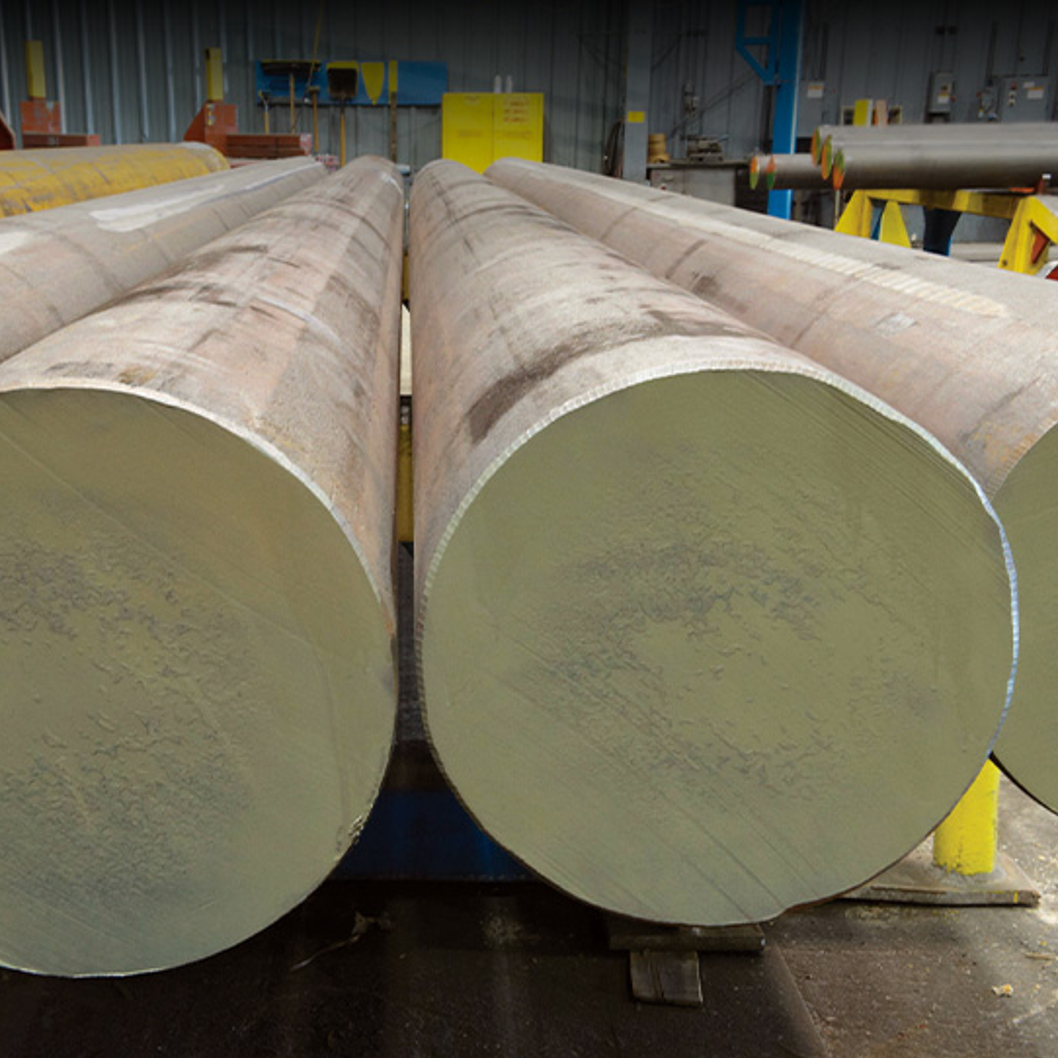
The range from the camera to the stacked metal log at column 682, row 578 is 4.5 feet.
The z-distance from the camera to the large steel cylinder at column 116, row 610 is 4.5 feet.
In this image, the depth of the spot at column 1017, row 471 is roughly 4.8 feet.
